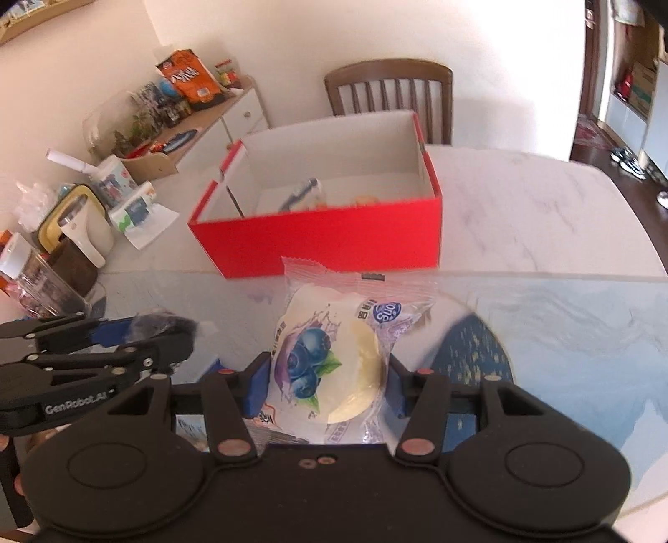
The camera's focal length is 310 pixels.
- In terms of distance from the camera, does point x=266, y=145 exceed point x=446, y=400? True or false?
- True
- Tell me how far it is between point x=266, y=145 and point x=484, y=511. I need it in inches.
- About 19.9 inches
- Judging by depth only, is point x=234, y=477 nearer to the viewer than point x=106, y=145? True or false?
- True
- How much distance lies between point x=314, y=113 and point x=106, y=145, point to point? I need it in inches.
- About 31.0 inches
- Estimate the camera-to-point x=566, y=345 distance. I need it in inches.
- About 10.0 inches
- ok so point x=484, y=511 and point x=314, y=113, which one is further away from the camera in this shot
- Point x=314, y=113
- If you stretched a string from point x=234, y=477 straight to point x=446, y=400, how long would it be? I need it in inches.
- About 2.2 inches
